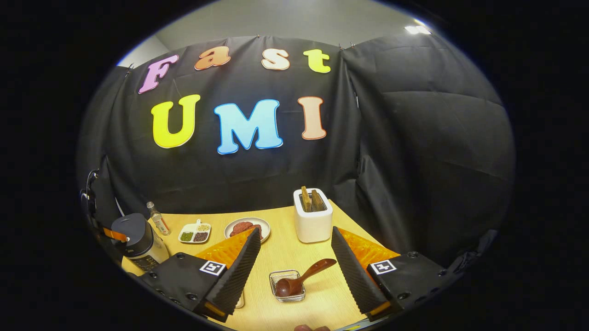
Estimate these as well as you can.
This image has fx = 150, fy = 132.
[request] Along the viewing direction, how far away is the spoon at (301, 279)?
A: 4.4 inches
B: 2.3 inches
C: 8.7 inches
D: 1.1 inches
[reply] C
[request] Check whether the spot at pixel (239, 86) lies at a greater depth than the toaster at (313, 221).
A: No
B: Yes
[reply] B
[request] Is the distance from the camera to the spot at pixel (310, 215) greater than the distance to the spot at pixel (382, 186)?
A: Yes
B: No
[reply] B
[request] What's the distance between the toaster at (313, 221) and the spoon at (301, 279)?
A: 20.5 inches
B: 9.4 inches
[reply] B
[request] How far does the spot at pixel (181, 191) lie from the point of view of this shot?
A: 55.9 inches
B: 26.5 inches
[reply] B
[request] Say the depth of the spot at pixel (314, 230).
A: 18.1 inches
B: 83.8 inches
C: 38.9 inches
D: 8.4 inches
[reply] A
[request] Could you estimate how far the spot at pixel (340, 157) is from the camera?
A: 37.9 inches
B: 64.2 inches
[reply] A
